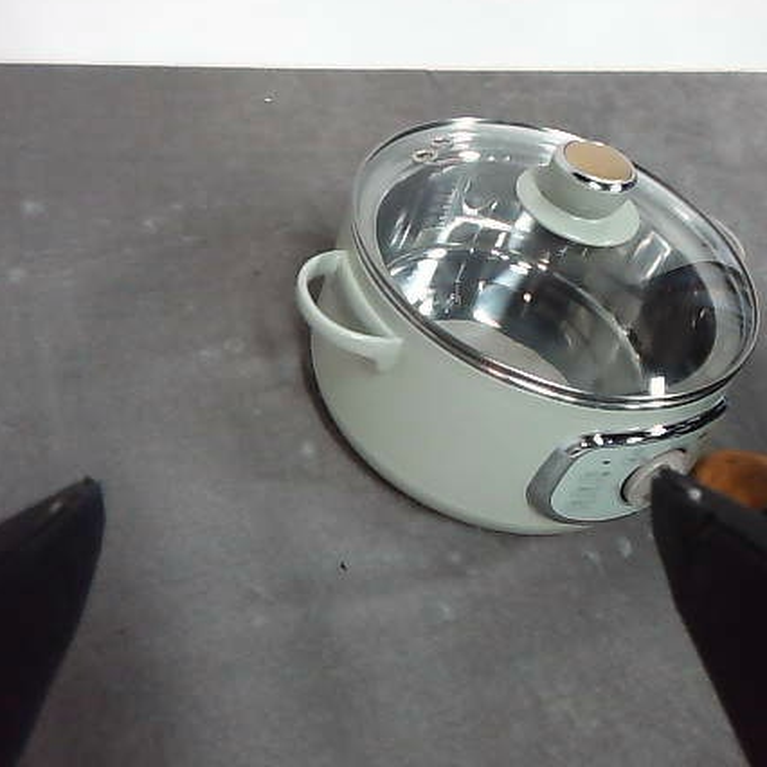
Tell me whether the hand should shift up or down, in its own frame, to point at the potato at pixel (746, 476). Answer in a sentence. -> In the gripper frame, pointing straight at the potato at pixel (746, 476) requires the gripper to move down.
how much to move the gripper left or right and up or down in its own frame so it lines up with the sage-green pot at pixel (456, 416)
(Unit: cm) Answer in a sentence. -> In the gripper's own frame, pointing the fingers straight at the sage-green pot at pixel (456, 416) calls for a shift of 3.8 cm to the right and 10.6 cm down.
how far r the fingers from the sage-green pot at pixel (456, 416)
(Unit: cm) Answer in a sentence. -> The sage-green pot at pixel (456, 416) is located 27.3 cm from the end effector's fingertips.
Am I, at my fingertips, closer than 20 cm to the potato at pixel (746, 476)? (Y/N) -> N
